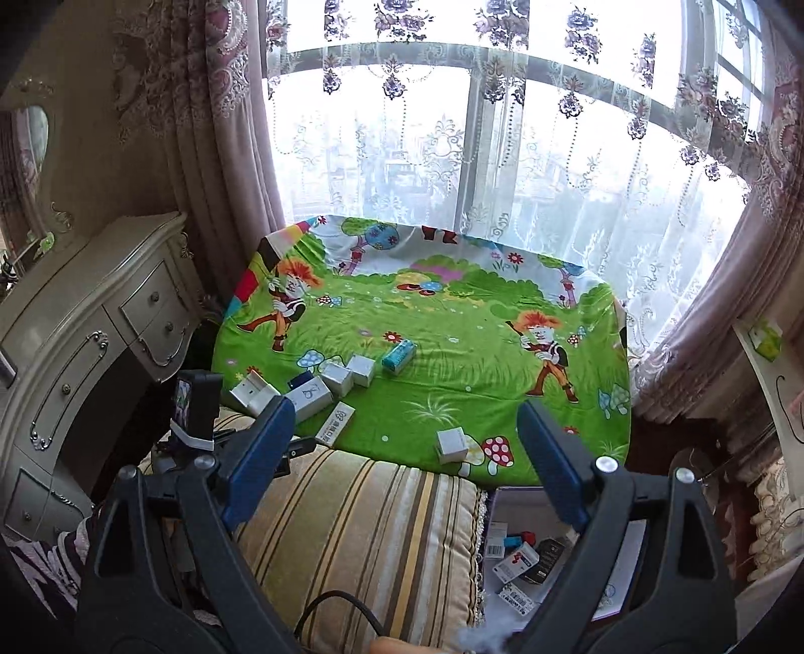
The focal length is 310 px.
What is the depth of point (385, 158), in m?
0.809
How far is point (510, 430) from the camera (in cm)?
48.2
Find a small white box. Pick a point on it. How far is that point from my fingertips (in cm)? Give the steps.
Where the fingertips would meet: at (409, 397), depth ≈ 12.9 cm
Small white box: at (311, 396), depth ≈ 47.8 cm
Forward = object depth − fingertip depth = 47.8 − 12.9 = 34.9 cm
Right of the fingertips ≈ -15.8 cm
Down from the fingertips ≈ 10.1 cm
Total distance = √(forward² + right² + down²) = √(34.9² + (-15.8)² + 10.1²) = 39.6 cm
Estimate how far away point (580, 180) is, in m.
0.705
